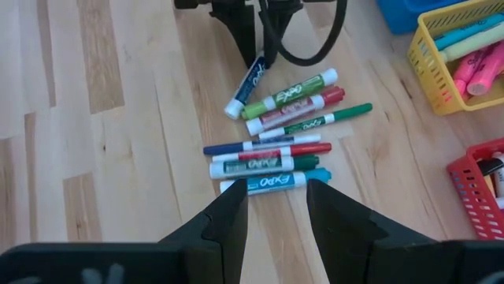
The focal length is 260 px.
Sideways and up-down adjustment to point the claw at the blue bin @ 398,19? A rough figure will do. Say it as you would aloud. one hundred sixty-four millimetres right and eighty-eight millimetres up
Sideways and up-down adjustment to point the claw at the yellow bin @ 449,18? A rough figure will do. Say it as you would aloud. two hundred five millimetres right and eighty-six millimetres up
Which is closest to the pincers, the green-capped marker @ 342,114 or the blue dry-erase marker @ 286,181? the blue dry-erase marker
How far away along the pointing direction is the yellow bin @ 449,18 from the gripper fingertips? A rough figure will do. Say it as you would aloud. two hundred fourteen millimetres
